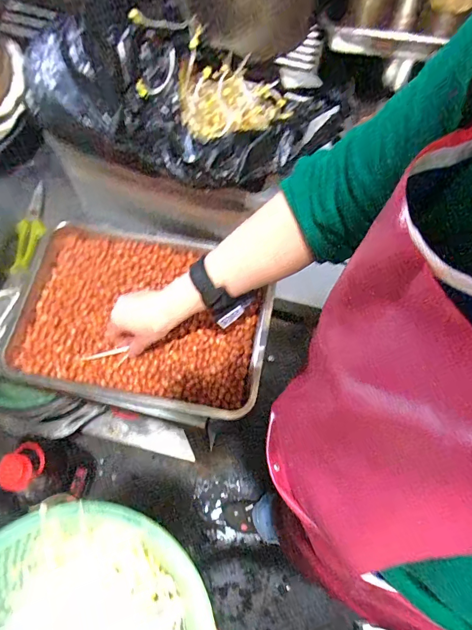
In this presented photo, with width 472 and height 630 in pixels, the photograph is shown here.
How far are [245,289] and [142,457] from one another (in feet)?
3.280

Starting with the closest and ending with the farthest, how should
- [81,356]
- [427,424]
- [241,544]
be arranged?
[427,424] < [81,356] < [241,544]

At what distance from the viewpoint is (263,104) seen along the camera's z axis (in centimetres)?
63.2

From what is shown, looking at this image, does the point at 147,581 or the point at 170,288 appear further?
the point at 170,288

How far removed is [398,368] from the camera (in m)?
0.226

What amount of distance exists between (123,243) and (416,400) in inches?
22.52

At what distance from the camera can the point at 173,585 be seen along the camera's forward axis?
1.137ft

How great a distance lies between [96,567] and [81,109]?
1.689 feet

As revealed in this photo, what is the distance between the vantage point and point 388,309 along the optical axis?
9.39 inches

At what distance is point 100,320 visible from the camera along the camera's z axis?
2.027 feet

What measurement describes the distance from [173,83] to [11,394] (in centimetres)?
83.9

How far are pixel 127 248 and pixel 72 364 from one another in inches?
8.55

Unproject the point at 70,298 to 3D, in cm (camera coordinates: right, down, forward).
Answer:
(-26.9, -1.4, 62.3)

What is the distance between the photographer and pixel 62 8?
76.6 centimetres

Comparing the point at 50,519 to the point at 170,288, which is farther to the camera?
the point at 170,288

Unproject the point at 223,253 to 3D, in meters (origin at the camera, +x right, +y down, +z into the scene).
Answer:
(-0.018, -0.064, 0.483)

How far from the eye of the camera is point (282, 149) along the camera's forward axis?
1.735 ft

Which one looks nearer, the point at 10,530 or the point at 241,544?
the point at 10,530

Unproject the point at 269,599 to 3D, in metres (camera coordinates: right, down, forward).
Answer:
(0.108, 0.930, 1.080)

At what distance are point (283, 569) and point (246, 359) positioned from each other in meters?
0.953

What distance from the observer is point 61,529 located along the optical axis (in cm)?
33.6

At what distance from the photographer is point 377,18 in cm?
76.2

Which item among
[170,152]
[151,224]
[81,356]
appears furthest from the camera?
[151,224]
